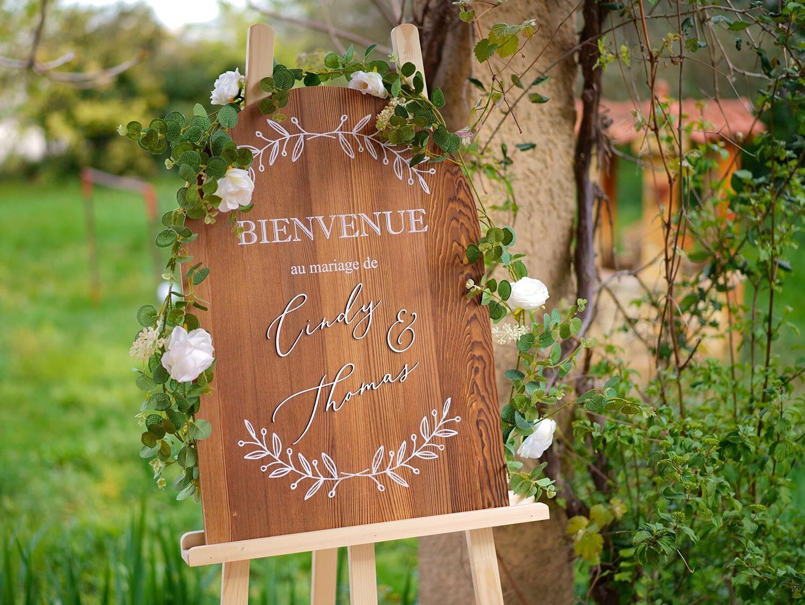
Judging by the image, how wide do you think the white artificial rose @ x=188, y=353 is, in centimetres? 7.1 cm, roughly.
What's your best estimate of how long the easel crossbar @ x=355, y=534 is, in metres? It comes to about 0.476 m.
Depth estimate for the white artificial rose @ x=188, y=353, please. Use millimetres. About 1344 mm from the camera.
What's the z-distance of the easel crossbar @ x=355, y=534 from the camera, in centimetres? Somewhere near 141.0 cm.
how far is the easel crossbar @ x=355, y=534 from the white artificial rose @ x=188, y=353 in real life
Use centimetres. Estimated: 32.3 cm.
